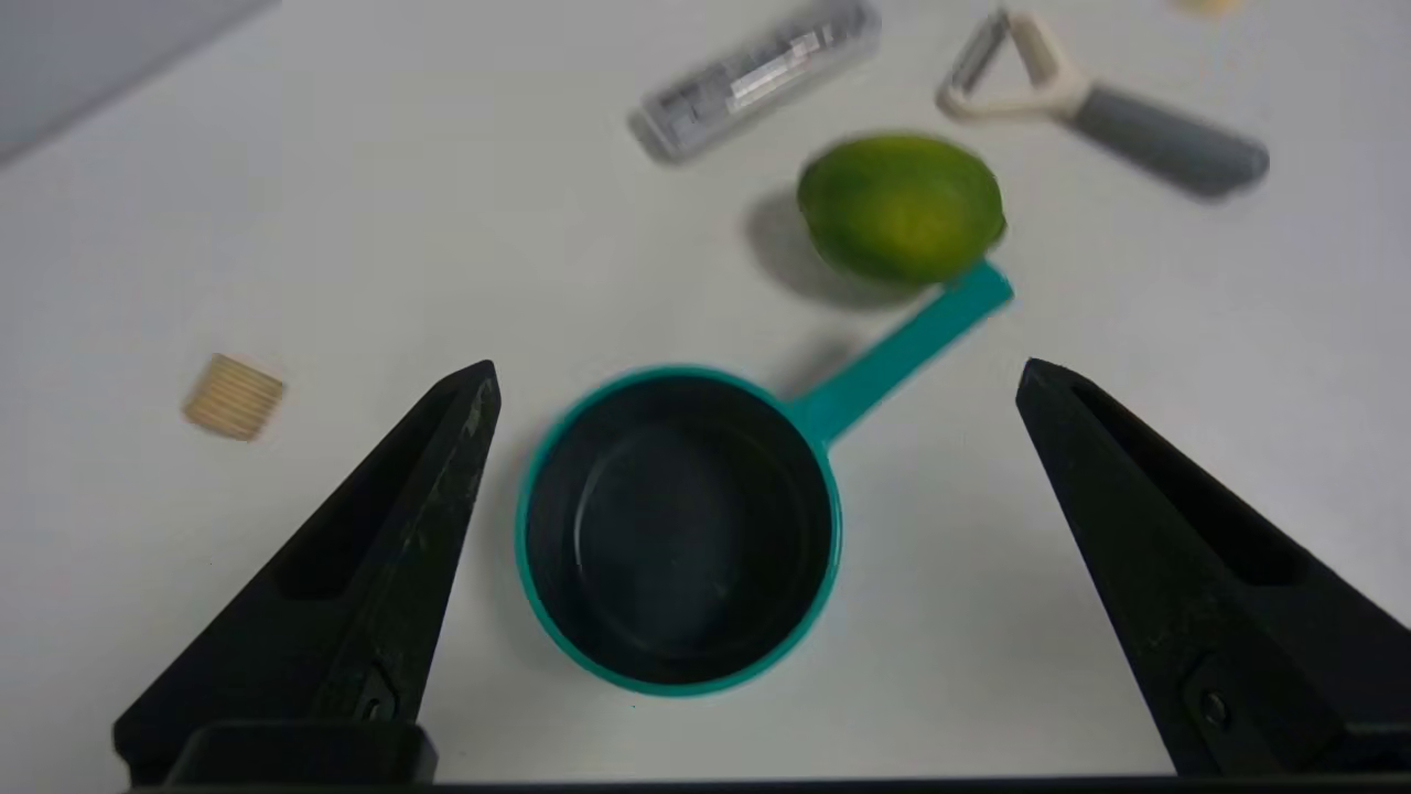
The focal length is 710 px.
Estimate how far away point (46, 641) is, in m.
0.319
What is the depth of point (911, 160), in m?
0.276
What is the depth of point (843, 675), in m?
0.289
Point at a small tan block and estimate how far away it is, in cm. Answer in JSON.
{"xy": [237, 393], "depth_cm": 32.3}
